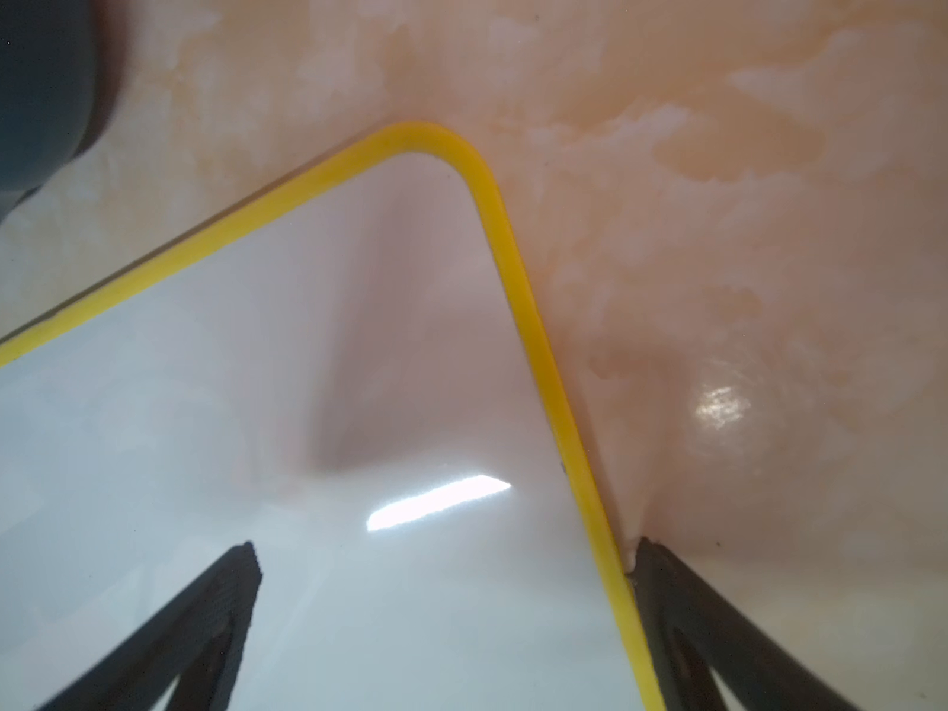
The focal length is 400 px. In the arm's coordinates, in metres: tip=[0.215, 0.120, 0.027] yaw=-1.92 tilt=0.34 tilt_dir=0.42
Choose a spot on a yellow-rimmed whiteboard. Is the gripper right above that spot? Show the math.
Yellow-rimmed whiteboard: pixel (303, 391)
Spot straight below the gripper: (456, 522)
Offset right in the picture ≈ -0.045 m
Offset up in the picture ≈ 0.034 m
Picture right, in the arm's axes = (cos(yaw), sin(yaw)) = (cos(-1.92), sin(-1.92)) = (-0.342, -0.940)
Picture up, in the arm's axes = (-sin(yaw), cos(yaw)) = (0.940, -0.342)
Move = offset right × picture right + offset up × picture up = -0.045 × (-0.342, -0.940) + 0.034 × (0.940, -0.342) = (0.047, 0.031) m
Goal = tip + move = (0.215, 0.120) + (0.047, 0.031) = (0.262, 0.151) m
Length of the move = √(0.047² + 0.031²) = 0.056 m
Lined up (within 0.02 m)? 0.056 ≥ 0.02, so no
